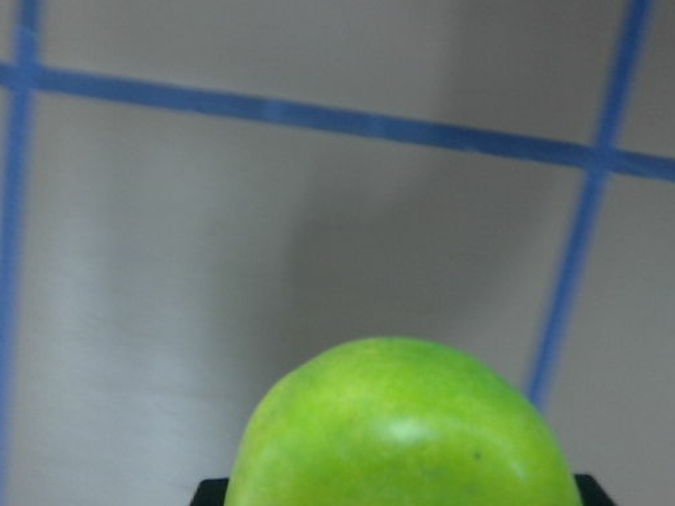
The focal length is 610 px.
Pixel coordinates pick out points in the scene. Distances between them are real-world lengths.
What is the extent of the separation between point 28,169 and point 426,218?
6.37 inches

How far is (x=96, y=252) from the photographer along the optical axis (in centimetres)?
25.3

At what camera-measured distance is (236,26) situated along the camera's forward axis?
9.37 inches

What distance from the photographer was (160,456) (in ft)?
0.891

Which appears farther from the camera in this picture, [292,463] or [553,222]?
[553,222]

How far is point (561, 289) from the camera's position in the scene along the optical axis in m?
0.262

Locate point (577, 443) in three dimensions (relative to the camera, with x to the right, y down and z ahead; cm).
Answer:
(11.1, 8.8, 27.7)

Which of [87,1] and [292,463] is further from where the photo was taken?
[87,1]

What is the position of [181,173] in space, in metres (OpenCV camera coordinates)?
(-0.063, -0.032, 0.248)

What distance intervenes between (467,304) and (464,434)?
5.54 inches

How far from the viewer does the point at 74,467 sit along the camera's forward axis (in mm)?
271

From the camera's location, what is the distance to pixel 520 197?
0.833ft

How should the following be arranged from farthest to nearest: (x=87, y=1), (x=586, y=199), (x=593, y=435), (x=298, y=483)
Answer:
(x=593, y=435)
(x=586, y=199)
(x=87, y=1)
(x=298, y=483)

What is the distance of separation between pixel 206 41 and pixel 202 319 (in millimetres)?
112

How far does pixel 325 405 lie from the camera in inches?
5.24

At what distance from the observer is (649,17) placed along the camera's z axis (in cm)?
24.2

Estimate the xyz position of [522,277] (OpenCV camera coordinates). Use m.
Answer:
(0.080, 0.010, 0.260)

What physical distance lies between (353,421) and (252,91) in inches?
6.13

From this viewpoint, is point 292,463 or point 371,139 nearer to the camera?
point 292,463

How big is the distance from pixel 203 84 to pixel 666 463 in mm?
267

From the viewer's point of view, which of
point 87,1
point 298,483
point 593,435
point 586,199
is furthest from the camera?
point 593,435

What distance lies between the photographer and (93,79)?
240mm

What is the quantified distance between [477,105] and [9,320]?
0.702ft
